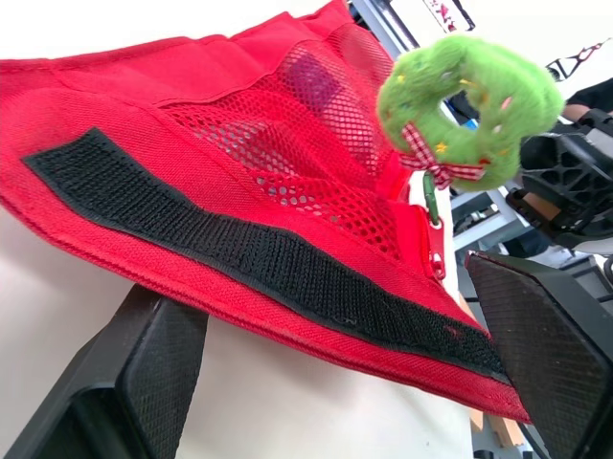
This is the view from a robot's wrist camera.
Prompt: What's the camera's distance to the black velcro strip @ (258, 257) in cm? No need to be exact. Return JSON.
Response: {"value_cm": 9}

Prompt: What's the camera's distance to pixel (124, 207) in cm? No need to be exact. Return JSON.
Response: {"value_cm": 8}

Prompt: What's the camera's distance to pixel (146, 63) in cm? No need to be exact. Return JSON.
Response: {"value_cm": 13}

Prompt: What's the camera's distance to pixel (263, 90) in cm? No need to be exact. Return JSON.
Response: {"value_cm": 18}

